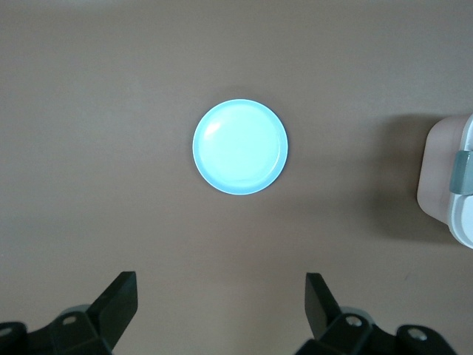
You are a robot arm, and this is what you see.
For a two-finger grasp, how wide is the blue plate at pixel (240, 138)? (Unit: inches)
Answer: 7.3 inches.
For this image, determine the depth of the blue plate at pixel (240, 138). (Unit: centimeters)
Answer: 57.2 centimeters.
